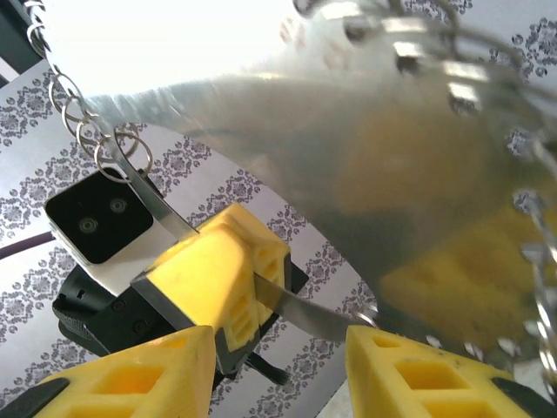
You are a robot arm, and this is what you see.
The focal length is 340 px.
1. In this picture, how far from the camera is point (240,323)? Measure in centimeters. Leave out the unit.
14.1
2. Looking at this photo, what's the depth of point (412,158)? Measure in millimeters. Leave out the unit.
61
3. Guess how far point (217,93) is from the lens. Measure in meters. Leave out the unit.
0.084
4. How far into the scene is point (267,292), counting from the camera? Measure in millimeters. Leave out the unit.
137
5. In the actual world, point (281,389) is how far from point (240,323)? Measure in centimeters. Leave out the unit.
73.6
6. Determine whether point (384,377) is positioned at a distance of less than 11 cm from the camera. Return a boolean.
true
